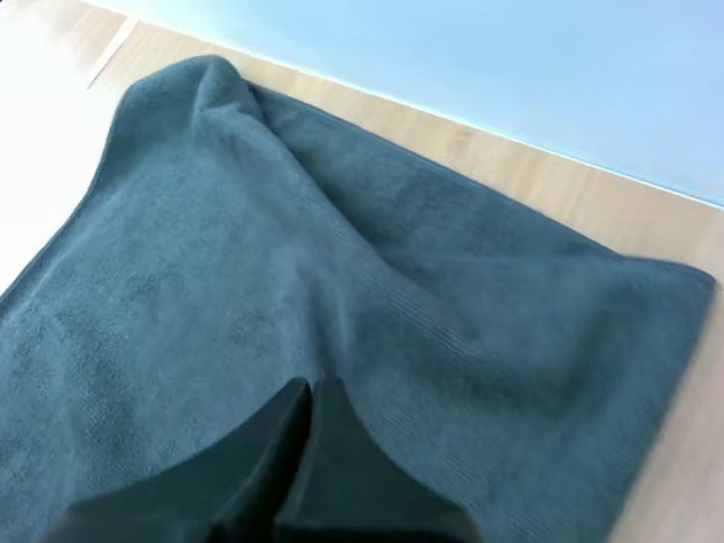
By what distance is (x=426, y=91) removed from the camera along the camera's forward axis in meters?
0.269

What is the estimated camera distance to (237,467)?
0.067m

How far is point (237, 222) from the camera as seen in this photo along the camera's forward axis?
11.21 inches

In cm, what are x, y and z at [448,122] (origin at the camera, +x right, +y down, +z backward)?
(5.0, -8.7, -25.7)

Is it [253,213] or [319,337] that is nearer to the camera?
[319,337]

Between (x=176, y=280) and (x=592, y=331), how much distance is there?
0.241 m

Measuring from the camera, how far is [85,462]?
0.864 ft

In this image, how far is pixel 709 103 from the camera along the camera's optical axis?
0.570ft

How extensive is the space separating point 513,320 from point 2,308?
35.5 cm

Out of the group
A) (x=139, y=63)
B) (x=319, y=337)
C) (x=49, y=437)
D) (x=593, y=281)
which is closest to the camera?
(x=593, y=281)

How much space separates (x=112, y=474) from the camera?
0.256m

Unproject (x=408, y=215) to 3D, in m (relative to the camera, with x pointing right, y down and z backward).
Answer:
(0.026, -0.031, -0.247)

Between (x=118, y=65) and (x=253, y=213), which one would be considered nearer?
(x=253, y=213)

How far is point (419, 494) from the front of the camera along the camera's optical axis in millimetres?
60

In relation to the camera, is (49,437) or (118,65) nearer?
(49,437)

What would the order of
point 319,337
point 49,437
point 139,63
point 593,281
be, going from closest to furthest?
1. point 593,281
2. point 319,337
3. point 49,437
4. point 139,63

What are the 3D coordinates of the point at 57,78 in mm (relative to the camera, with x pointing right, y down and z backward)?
(-278, -176, -406)

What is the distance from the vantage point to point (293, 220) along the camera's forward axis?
271 mm

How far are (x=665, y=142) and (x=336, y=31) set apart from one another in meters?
0.190

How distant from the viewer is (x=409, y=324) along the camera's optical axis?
0.227 m

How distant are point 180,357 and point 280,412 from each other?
0.199m

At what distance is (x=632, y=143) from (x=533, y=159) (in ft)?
0.153

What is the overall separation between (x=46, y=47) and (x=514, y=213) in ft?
1.542
